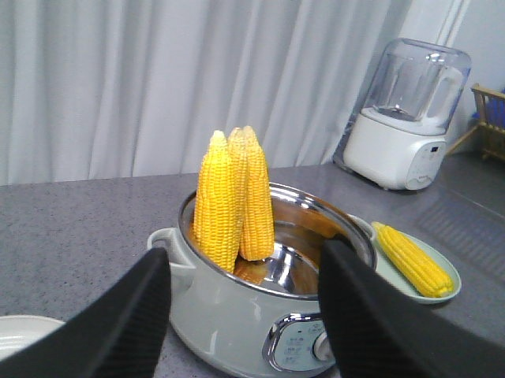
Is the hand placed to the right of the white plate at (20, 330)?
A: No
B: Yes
B
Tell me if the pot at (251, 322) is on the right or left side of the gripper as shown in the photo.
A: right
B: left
A
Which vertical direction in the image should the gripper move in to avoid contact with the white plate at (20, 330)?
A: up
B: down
A
